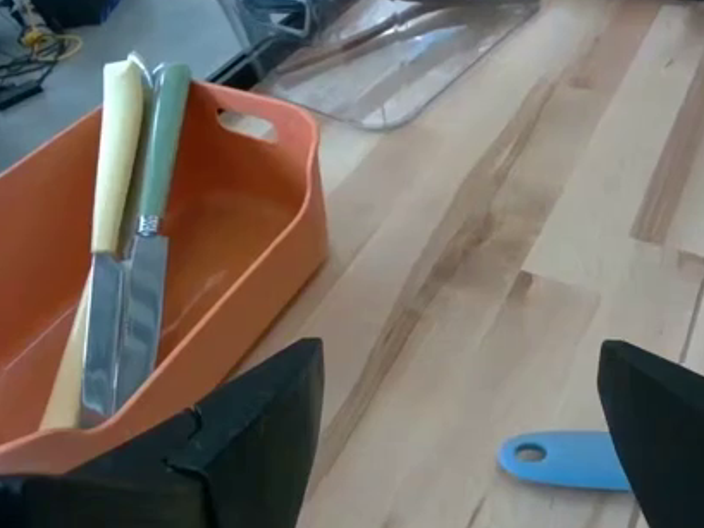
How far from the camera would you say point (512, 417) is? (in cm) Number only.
23.8
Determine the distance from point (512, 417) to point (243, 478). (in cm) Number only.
19.1
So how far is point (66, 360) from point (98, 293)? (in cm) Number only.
3.6
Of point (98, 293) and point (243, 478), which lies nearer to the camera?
point (243, 478)
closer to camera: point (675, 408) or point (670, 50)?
point (675, 408)
